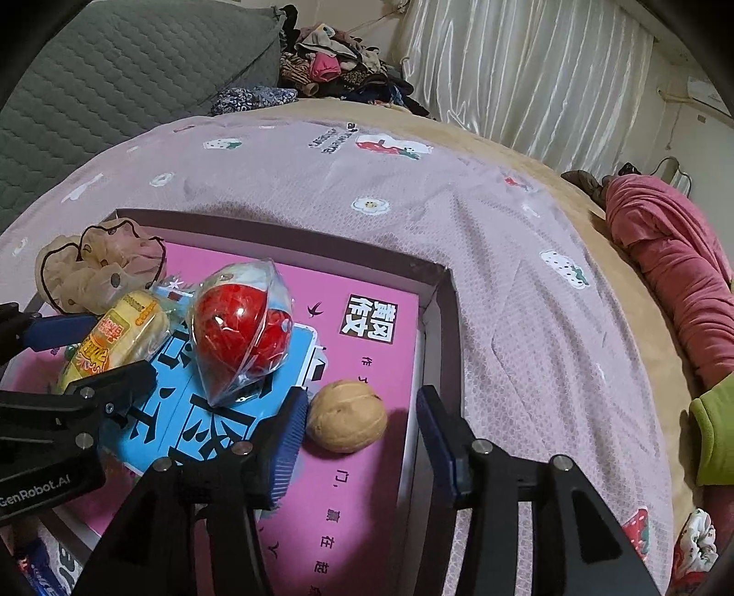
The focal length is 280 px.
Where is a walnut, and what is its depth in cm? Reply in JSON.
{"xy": [347, 415], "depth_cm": 10.8}
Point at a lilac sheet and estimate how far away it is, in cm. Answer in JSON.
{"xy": [458, 229], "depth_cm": 25.6}
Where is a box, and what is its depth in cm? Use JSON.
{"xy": [275, 234], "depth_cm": 18.4}
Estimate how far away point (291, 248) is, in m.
0.189
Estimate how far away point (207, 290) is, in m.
0.111
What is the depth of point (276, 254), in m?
0.193
